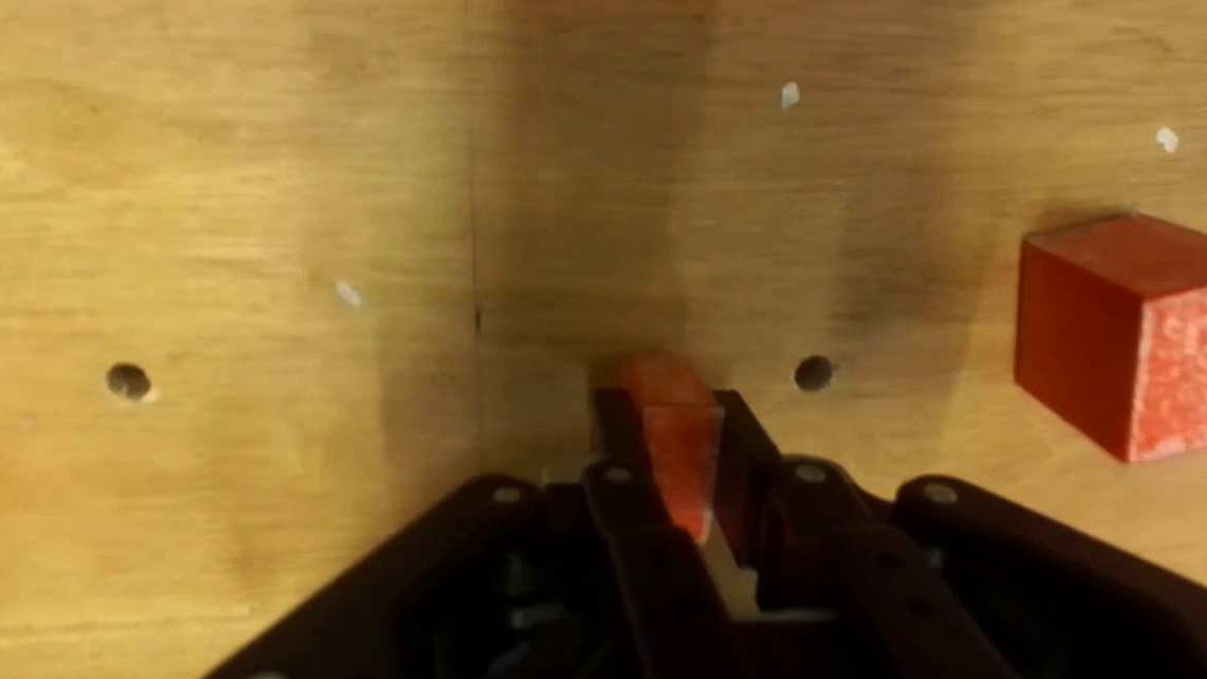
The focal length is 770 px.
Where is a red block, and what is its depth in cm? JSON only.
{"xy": [1111, 299], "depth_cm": 15.0}
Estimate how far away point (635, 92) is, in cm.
15.4
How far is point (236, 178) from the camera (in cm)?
15.6
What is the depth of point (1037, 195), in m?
0.168
